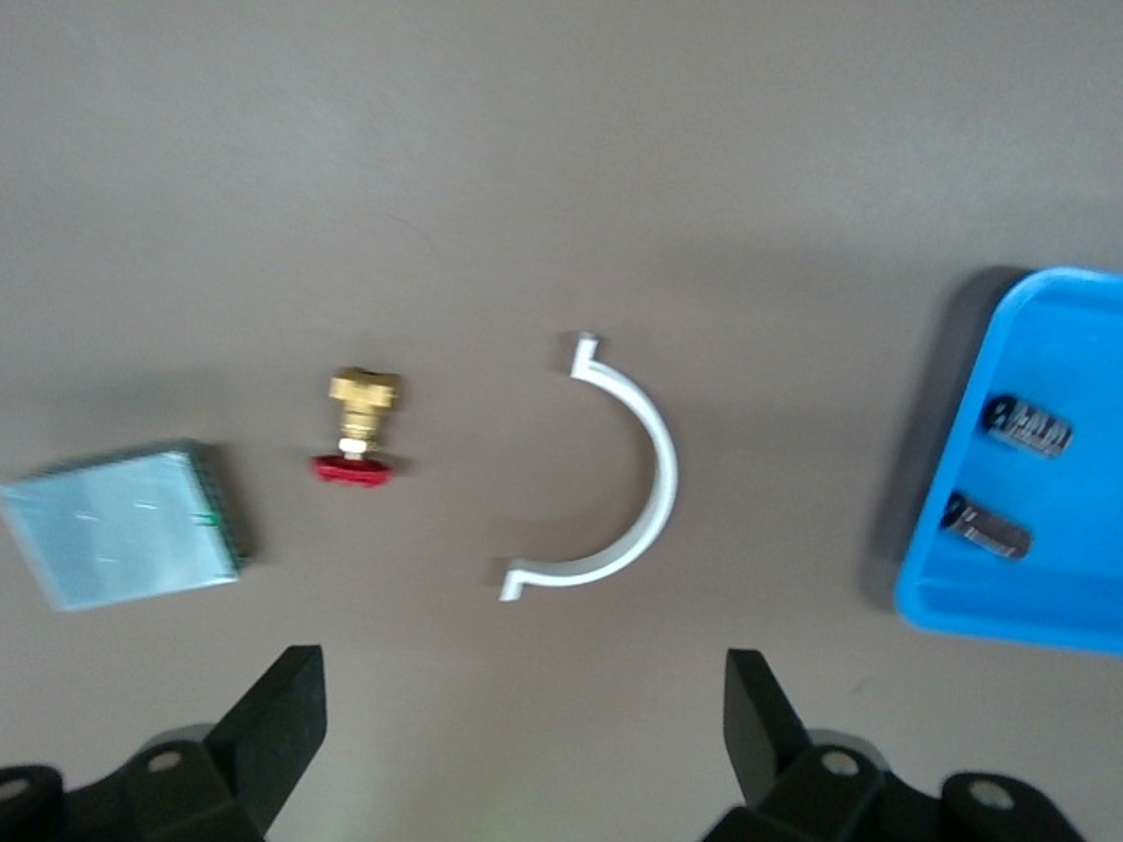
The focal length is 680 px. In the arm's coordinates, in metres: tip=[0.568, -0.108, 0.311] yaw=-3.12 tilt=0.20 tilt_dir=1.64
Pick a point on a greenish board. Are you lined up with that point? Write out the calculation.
Greenish board: pixel (123, 528)
Spot straight below the gripper: (546, 388)
Gap right in the picture ≈ -0.286 m
Gap up in the picture ≈ -0.082 m
Picture right, in the arm's axes = (cos(yaw), sin(yaw)) = (cos(-3.12), sin(-3.12)) = (-1.000, -0.022)
Picture up, in the arm's axes = (-sin(yaw), cos(yaw)) = (0.022, -1.000)
Move = gap right × picture right + gap up × picture up = -0.286 × (-1.000, -0.022) + (-0.082) × (0.022, -1.000) = (0.284, 0.088) m
Target = tip + move = (0.568, -0.108) + (0.284, 0.088) = (0.852, -0.020) m
Distance to move = √(0.284² + 0.088²) = 0.297 m
Lined up (within 0.02 m)? 0.297 ≥ 0.02, so no
